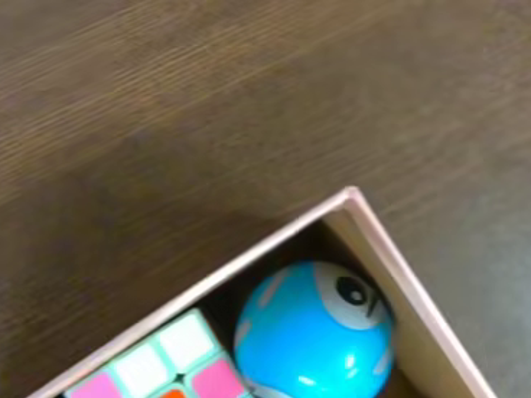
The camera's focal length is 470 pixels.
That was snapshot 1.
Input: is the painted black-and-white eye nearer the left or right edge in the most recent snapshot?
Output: right
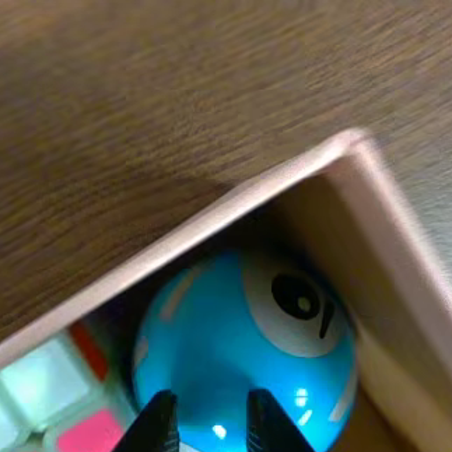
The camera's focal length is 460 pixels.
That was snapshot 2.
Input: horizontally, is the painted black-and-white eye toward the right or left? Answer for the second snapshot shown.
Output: right
